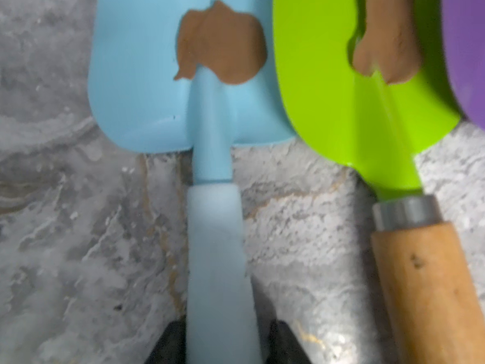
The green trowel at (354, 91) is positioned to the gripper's right.
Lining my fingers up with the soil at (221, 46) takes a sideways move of 0.3 centimeters to the left.
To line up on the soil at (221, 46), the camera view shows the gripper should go up.
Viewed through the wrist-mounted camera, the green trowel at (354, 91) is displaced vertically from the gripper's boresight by 7.3 centimeters up.
